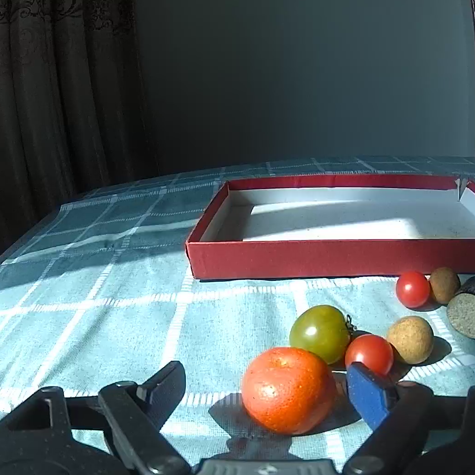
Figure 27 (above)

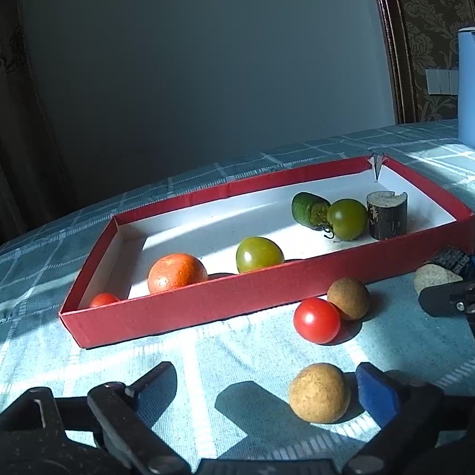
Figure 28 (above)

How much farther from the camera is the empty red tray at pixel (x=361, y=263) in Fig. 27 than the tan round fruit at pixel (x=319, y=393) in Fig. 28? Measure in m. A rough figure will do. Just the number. 0.12
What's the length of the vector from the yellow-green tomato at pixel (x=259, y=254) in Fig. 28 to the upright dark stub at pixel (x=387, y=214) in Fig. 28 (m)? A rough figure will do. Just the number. 0.11
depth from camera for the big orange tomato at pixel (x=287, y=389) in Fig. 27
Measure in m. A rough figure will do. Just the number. 0.14
